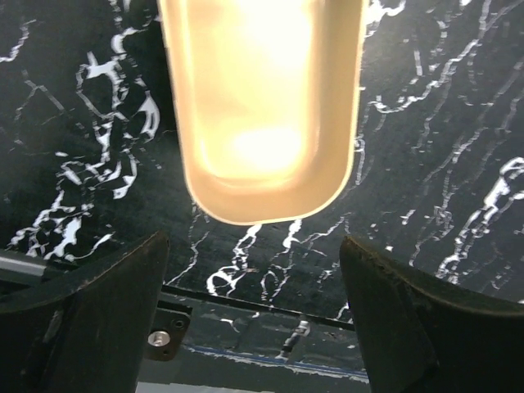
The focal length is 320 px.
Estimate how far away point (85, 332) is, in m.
0.081
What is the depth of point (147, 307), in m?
0.125
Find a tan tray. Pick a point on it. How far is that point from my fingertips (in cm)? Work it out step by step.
Where the fingertips would meet: pixel (252, 239), depth ≈ 14.9 cm
Tan tray: pixel (266, 70), depth ≈ 20.3 cm
Forward = object depth - fingertip depth = 20.3 - 14.9 = 5.4 cm
Right of the fingertips ≈ 0.8 cm
Down from the fingertips ≈ -10.0 cm
Total distance = √(forward² + right² + down²) = √(5.4² + 0.8² + (-10.0)²) = 11.4 cm
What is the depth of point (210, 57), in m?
0.195
